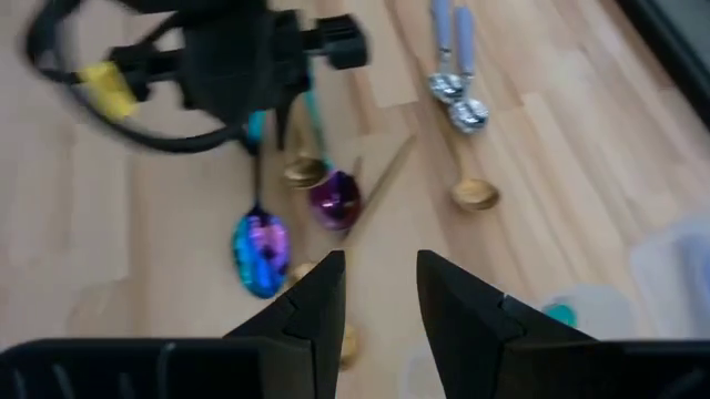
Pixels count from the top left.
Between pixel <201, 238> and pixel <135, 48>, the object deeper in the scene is pixel <201, 238>.
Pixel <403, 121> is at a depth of 33.4 centimeters.
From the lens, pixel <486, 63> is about 36.1 centimeters away.
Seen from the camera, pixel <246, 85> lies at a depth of 20.0 centimeters.
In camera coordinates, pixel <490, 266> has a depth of 28.4 centimeters.
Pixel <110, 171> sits 31.1 centimeters from the camera.
